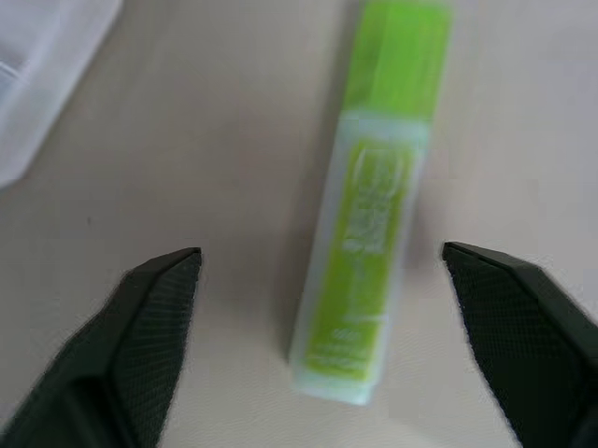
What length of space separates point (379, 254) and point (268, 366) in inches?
1.88

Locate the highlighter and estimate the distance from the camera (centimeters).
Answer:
(369,244), 10.3 centimeters

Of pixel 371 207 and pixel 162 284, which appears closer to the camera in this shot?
pixel 162 284

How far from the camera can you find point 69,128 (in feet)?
0.383

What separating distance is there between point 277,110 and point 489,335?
8.5 cm

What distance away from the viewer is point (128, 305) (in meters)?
0.065

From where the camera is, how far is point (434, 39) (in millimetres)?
102

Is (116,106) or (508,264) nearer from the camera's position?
(508,264)

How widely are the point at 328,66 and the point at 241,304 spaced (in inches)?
3.12

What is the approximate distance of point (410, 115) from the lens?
102mm

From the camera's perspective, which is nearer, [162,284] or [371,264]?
[162,284]

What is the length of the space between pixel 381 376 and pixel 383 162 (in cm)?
6.4

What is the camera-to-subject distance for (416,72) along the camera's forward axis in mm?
102

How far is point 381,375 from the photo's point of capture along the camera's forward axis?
0.362 ft

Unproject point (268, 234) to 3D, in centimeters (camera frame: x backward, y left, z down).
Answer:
(-11.3, 0.8, 0.3)

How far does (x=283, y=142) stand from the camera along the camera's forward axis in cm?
11.5

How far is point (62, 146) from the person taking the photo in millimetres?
117

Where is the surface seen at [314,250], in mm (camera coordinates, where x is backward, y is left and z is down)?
(-109, -6, 8)
